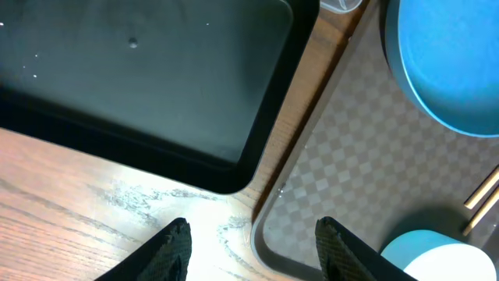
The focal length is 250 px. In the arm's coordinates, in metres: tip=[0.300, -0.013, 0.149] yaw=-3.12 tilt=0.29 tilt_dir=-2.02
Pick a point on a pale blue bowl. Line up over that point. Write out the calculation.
Pale blue bowl: at (442, 31)
Going straight down, the gripper lands at: (228, 143)
Error right in the picture ~ 0.209 m
Error up in the picture ~ 0.112 m
Picture right, in the arm's axes = (cos(yaw), sin(yaw)) = (cos(-3.12), sin(-3.12)) = (-1.000, -0.022)
Picture up, in the arm's axes = (-sin(yaw), cos(yaw)) = (0.022, -1.000)
Move = error right * picture right + error up * picture up = 0.209 * (-1.000, -0.022) + 0.112 * (0.022, -1.000) = (-0.207, -0.117) m
Goal = tip + move = (0.300, -0.013) + (-0.207, -0.117) = (0.093, -0.130) m
Distance to move = sqrt((-0.207)**2 + (-0.117)**2) = 0.238 m
Already lined up (within 0.02 m)? 0.238 >= 0.02, so no
